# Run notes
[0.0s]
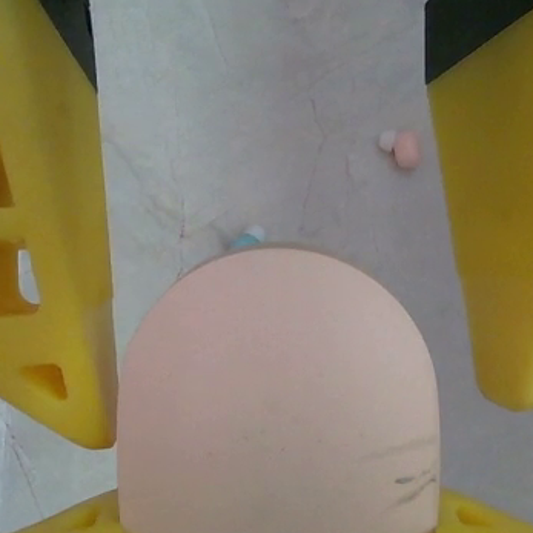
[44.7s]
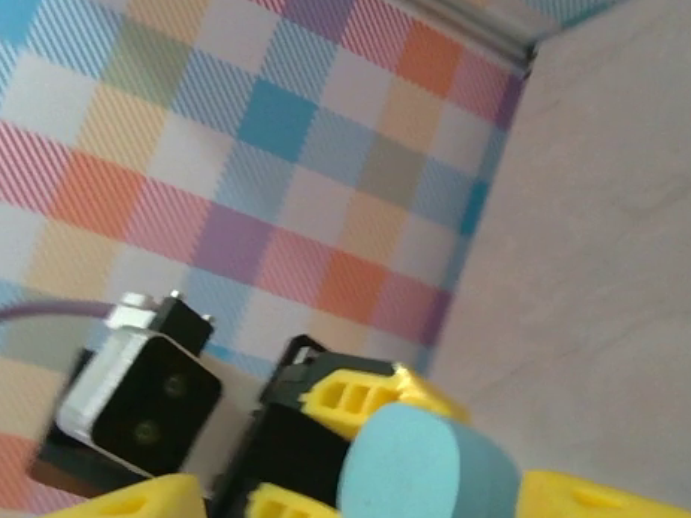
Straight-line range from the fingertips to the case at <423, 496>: 1.9in.
